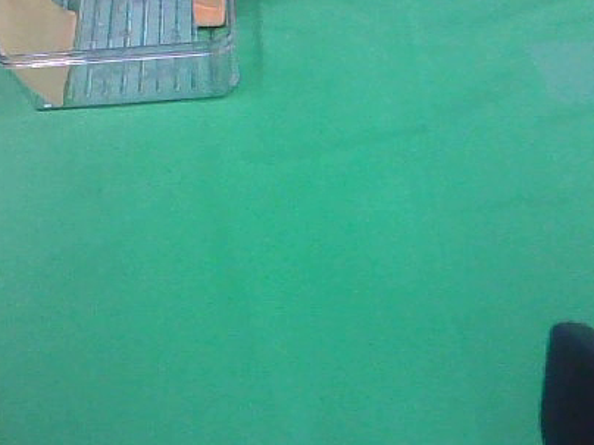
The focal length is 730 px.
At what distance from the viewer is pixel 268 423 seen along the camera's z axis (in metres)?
0.330

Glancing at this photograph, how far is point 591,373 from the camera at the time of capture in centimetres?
10.8

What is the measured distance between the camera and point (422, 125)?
41.7 centimetres

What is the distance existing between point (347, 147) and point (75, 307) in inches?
6.64

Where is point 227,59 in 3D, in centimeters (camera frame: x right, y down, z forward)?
(-4.1, -9.6, 42.5)

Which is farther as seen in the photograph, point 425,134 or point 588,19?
point 588,19

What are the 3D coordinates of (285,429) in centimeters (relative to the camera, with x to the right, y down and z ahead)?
(-0.5, 9.1, 32.9)

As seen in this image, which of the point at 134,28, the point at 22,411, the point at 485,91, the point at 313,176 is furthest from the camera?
the point at 134,28

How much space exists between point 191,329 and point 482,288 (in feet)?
0.465

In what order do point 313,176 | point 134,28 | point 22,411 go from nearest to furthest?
point 22,411, point 313,176, point 134,28

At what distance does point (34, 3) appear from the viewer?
17.01 inches

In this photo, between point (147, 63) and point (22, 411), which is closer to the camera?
point (22, 411)

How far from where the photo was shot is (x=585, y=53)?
44.3cm

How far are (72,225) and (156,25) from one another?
0.155 meters

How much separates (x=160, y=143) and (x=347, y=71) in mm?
120

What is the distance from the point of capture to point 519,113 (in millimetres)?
420

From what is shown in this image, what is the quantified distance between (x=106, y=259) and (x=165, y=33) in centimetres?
16.6

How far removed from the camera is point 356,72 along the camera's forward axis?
1.440 feet

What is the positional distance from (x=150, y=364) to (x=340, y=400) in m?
0.089

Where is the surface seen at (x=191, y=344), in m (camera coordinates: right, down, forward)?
(-0.050, 0.058, 0.350)

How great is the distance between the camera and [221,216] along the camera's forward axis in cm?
38.7

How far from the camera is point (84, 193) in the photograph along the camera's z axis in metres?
0.396

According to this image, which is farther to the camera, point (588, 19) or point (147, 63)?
point (588, 19)
